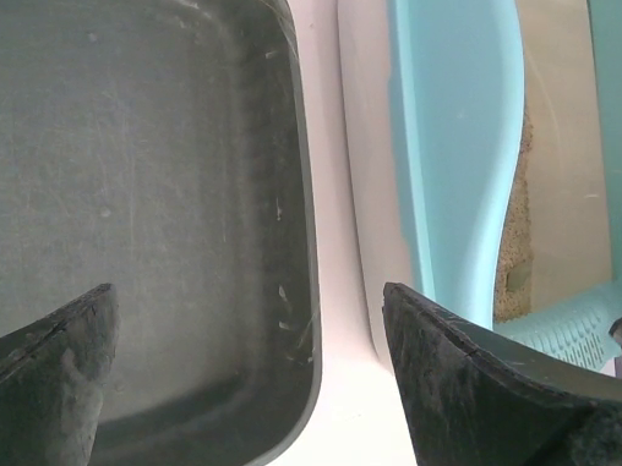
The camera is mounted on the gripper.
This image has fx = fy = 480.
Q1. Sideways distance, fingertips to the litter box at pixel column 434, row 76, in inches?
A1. 5.1 inches right

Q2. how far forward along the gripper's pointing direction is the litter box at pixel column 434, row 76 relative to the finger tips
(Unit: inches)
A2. 8.8 inches

